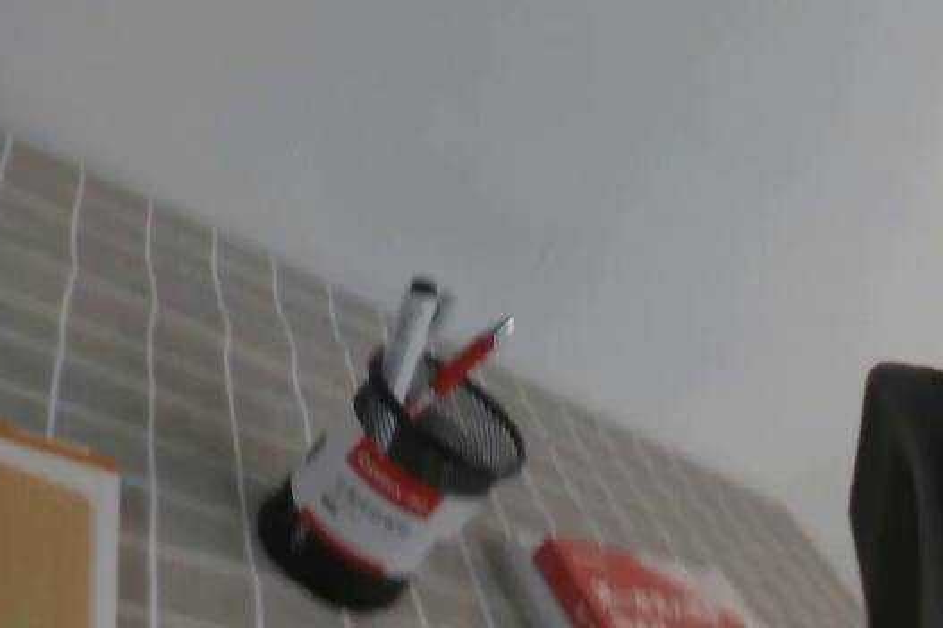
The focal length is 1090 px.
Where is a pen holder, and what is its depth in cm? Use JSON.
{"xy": [374, 494], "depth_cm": 49.3}
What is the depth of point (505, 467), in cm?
51.4
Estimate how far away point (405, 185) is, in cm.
85.5
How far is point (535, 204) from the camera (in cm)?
89.4
